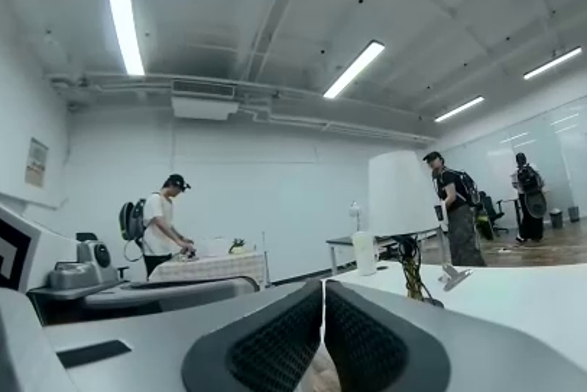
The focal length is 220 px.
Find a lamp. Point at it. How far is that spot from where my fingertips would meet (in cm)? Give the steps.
Where the fingertips would meet: pixel (314, 270), depth ~ 10.7 cm
Lamp: pixel (401, 201), depth ~ 40.2 cm
Ahead = object depth - fingertip depth = 40.2 - 10.7 = 29.5 cm
Right of the fingertips ~ 14.7 cm
Down from the fingertips ~ 1.2 cm
Total distance = sqrt(ahead**2 + right**2 + down**2) = sqrt(29.5**2 + 14.7**2 + 1.2**2) = 33.0 cm
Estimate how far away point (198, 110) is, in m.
2.775
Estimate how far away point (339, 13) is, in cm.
249.9
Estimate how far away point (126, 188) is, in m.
2.404
